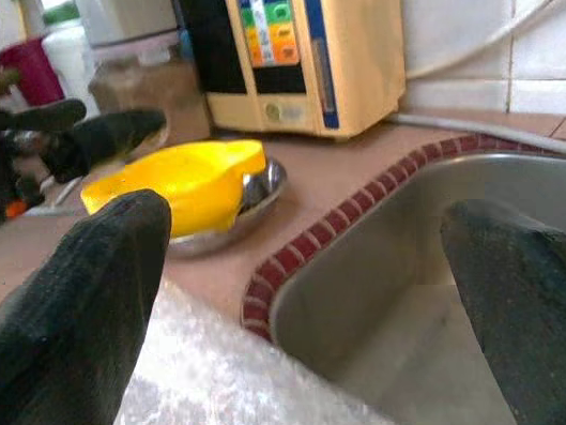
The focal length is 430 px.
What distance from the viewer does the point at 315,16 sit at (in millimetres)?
378

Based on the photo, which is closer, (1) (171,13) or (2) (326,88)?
(2) (326,88)

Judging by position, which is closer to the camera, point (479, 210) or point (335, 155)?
point (479, 210)

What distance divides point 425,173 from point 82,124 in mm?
298

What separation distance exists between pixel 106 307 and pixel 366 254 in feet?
1.028

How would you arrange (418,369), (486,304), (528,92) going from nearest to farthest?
1. (486,304)
2. (418,369)
3. (528,92)

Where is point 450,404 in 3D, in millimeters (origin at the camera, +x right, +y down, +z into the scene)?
(136, 155, 353)

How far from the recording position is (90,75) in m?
0.498

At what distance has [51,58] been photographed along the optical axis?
1.830 ft

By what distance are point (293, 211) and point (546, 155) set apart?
229 mm

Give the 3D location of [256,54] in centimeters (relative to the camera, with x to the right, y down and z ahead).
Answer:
(-2.9, -16.6, 44.1)

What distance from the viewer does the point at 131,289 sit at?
0.248 ft

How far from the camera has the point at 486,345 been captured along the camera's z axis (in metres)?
0.085

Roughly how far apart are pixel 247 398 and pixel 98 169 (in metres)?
0.174

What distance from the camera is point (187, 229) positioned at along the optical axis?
30.1 cm

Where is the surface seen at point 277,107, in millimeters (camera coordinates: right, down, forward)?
(-6, -113, 455)

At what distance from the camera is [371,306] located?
0.384 m

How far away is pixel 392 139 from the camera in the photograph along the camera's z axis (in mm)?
449

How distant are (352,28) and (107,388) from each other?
38.4cm

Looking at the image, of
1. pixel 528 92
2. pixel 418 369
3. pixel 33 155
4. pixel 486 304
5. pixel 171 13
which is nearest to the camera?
pixel 486 304

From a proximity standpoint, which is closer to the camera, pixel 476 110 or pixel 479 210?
pixel 479 210

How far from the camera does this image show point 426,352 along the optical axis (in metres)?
0.400

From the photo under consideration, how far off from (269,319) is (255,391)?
106mm
